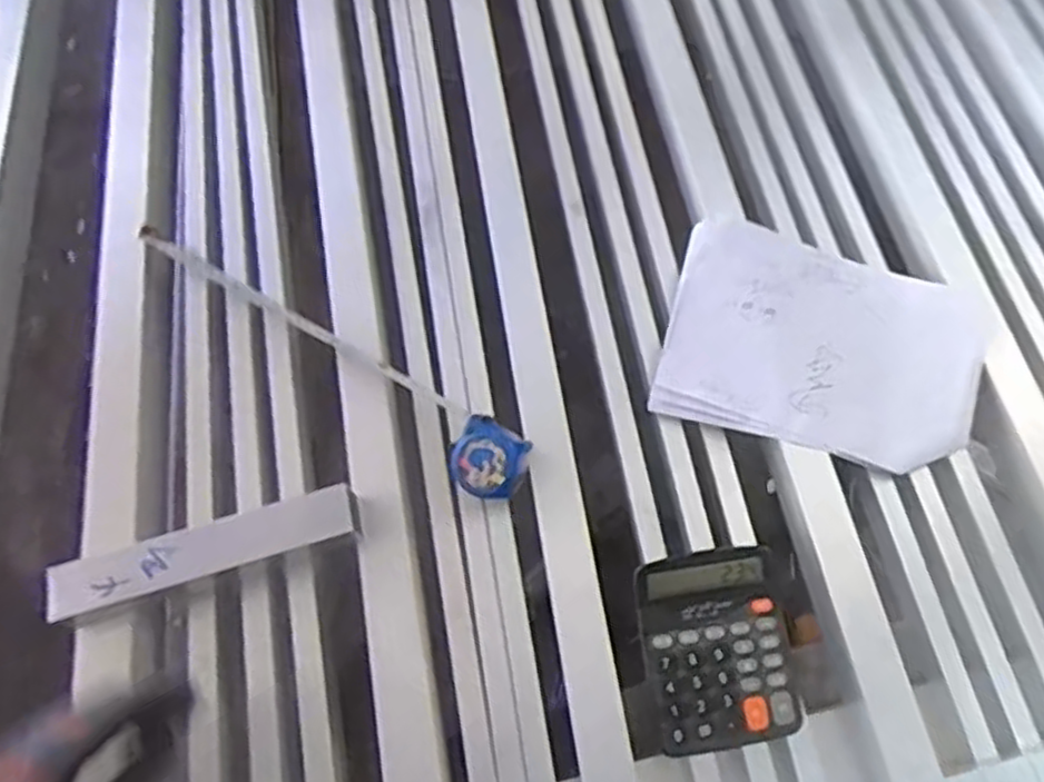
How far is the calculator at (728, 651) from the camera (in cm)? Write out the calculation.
Edges: (704, 550), (735, 749)
Actual size ≈ 16.4 cm
Size in pixels = √((735 − 704)² + (749 − 550)²) = 201 px
Focal length ≈ 780 px
Depth = focal length × actual size ÷ size in pixels = 780 × 16.4 ÷ 201 = 63.6 cm
